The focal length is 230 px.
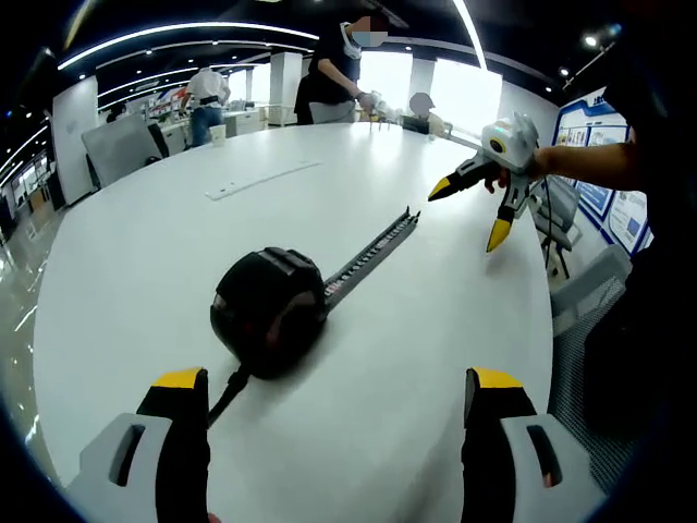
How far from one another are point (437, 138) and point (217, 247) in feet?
5.816

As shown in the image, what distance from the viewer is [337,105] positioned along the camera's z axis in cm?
121.9

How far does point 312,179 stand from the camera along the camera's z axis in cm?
47.9

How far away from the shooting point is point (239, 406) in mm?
139

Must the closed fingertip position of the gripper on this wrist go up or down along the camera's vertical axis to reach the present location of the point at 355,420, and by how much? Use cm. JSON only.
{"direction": "down", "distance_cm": 6.0}

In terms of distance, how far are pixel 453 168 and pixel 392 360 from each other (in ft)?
2.701

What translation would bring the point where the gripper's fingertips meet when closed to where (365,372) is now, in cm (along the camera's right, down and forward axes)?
(1.5, 3.2, 6.1)

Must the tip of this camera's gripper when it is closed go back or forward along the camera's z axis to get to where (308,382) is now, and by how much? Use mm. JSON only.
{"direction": "forward", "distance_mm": 49}

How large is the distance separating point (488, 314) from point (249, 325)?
0.255 m

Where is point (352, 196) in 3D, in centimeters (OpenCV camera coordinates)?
(1.7, -12.7, 42.3)

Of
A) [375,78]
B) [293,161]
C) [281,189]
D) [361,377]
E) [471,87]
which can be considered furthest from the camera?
[375,78]

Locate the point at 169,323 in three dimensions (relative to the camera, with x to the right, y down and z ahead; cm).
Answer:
(-18.0, 6.2, 18.2)

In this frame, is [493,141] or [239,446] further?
[493,141]

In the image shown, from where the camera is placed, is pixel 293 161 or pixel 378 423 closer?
pixel 378 423

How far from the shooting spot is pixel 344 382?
0.168m

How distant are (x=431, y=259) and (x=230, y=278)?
257mm

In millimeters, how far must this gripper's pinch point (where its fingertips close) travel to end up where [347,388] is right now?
65

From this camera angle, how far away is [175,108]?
9.946 feet

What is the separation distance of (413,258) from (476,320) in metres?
0.118

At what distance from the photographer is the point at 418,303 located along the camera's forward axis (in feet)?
0.784

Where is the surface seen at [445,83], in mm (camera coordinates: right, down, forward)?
(2230, -3914, 3453)

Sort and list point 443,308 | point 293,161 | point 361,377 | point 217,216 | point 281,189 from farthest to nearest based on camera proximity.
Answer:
point 293,161 > point 281,189 > point 217,216 > point 443,308 > point 361,377

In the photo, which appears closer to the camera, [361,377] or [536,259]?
[361,377]

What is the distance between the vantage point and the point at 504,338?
205mm

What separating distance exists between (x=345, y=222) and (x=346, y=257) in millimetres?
83

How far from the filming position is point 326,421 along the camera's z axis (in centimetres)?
14.3

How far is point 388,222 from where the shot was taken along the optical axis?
0.361 meters
